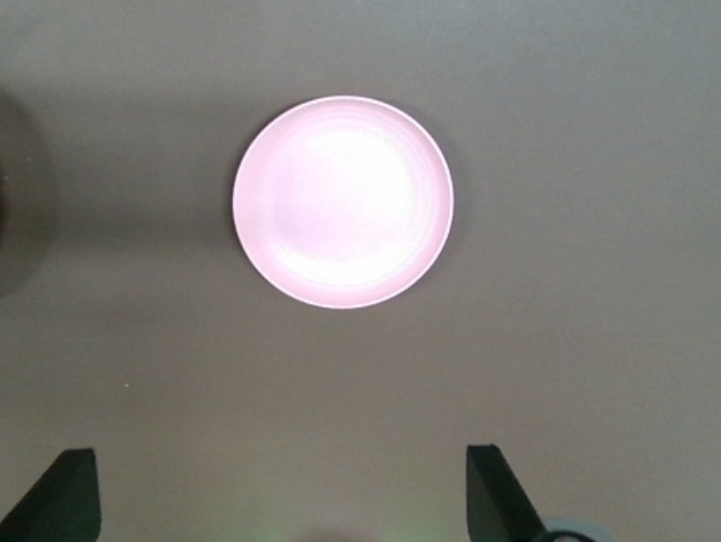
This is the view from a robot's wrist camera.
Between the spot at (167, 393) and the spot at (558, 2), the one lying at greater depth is the spot at (167, 393).
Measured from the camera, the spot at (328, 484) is 68 cm away.
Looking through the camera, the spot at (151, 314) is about 60 cm away.
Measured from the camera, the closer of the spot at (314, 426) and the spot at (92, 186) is the spot at (92, 186).
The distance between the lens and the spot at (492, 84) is 54 cm.
